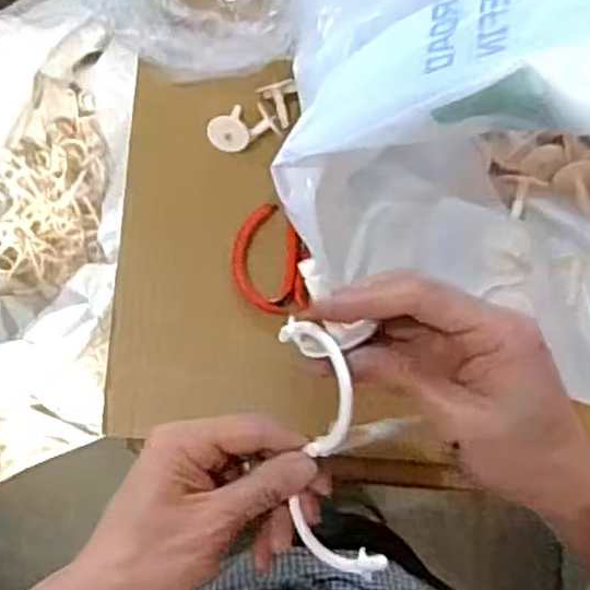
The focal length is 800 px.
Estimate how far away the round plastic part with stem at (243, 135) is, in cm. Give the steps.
Endpoints: (215, 149), (275, 116)
Real size ~ 5.6 cm
Size in pixels = sqrt((275 - 215)**2 + (149 - 116)**2) = 68 px
Depth = focal length * real size / size in pixels = 800 * 5.6 / 68 = 65.9 cm
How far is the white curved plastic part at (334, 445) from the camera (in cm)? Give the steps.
Endpoints: (296, 319), (346, 573)
Real size ~ 11.1 cm
Size in pixels = sqrt((346 - 296)**2 + (573 - 319)**2) = 259 px
Depth = focal length * real size / size in pixels = 800 * 11.1 / 259 = 34.3 cm
